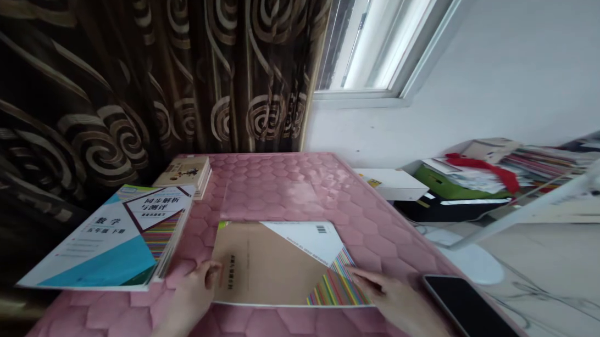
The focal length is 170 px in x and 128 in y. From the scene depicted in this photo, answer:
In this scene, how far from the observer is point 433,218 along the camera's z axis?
4.970 ft

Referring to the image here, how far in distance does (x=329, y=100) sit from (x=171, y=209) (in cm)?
95.4

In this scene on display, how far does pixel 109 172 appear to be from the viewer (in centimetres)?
32.8

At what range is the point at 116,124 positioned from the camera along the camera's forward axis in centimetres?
32.7

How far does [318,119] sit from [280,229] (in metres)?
0.782

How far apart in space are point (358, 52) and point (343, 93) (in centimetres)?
44.3

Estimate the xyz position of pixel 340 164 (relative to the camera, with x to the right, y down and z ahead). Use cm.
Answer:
(15.8, -2.7, 84.4)

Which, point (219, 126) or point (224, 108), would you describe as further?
point (219, 126)

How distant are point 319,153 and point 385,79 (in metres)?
0.704

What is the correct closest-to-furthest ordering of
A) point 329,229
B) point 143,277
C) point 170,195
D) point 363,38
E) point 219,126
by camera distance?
point 143,277
point 170,195
point 329,229
point 219,126
point 363,38

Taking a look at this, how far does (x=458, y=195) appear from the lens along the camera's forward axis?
140.0 centimetres

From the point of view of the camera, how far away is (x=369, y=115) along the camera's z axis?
1.079 meters

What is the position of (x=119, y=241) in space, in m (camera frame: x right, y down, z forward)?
(-0.357, 0.201, 0.263)

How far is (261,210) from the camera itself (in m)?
0.516

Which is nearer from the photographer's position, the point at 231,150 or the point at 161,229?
the point at 161,229

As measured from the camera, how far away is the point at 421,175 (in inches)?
59.53

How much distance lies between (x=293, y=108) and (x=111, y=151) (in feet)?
2.246

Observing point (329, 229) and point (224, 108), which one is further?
point (224, 108)

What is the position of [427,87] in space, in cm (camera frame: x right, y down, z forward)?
(56.6, -50.9, 102.6)

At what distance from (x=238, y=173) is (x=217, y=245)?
0.364 metres

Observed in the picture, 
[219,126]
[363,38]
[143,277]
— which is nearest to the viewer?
[143,277]

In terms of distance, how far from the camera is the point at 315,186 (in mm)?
675

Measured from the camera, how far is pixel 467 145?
1488 millimetres
